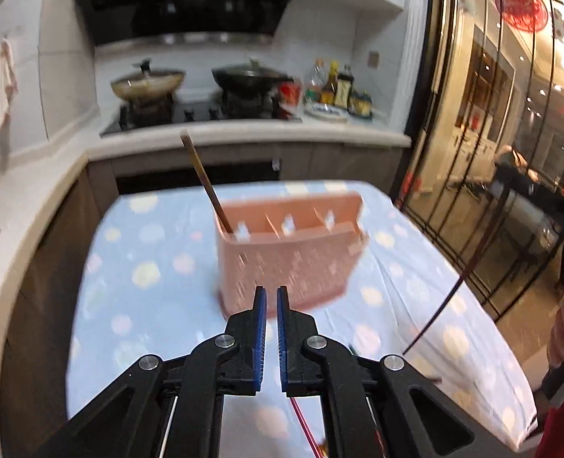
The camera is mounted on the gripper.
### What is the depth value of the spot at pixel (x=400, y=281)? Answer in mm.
About 392 millimeters

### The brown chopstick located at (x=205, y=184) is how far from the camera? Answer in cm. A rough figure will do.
About 23 centimeters

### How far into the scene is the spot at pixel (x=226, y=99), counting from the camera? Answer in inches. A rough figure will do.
About 38 inches

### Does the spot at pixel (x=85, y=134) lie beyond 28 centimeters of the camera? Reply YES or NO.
YES

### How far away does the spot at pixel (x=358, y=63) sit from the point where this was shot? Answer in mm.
About 1179 millimeters

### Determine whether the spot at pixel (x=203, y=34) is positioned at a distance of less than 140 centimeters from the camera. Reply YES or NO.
YES

